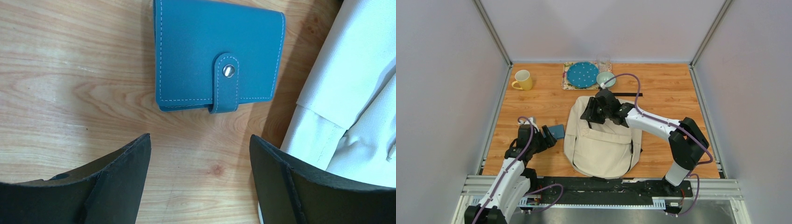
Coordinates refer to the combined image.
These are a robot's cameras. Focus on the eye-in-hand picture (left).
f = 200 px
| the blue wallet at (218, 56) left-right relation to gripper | right |
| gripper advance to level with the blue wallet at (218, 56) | 0.04 metres |
